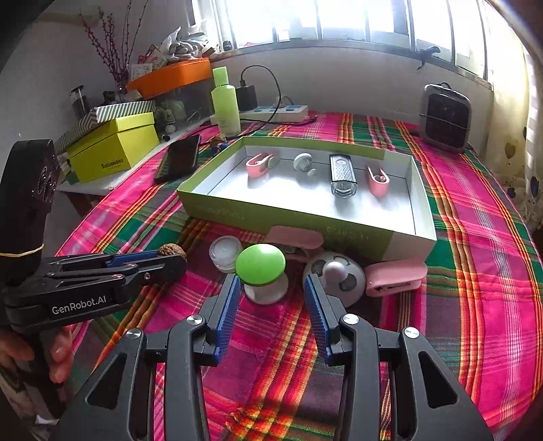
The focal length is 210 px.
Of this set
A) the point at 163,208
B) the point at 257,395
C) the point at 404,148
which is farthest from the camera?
the point at 404,148

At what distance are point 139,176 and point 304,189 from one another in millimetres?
322

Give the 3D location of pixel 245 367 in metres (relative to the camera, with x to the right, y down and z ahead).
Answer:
(-0.015, 0.089, 0.111)

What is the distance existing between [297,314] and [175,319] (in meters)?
0.093

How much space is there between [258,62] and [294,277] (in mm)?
661

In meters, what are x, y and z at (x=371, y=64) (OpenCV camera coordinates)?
(0.283, -0.456, 0.396)

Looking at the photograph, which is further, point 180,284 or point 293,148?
point 293,148

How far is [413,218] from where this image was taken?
0.177 meters

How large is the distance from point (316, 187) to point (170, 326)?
0.666 ft

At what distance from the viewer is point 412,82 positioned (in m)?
0.376

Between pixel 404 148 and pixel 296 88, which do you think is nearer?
pixel 404 148

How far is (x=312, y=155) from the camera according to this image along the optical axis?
26.6cm

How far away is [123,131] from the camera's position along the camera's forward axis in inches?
13.71

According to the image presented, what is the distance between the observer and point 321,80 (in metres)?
0.489

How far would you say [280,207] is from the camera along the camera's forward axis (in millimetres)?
158

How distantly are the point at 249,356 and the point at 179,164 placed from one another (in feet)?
1.012

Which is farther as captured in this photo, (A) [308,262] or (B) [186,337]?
(A) [308,262]

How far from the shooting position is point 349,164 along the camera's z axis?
222mm

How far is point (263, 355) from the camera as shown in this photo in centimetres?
11.6

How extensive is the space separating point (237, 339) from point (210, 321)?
60 millimetres

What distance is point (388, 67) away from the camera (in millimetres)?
380

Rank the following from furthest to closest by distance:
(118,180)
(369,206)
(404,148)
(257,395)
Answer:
(118,180) > (404,148) > (369,206) > (257,395)

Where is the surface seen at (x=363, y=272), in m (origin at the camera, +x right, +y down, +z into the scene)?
(0.064, 0.031, 0.131)
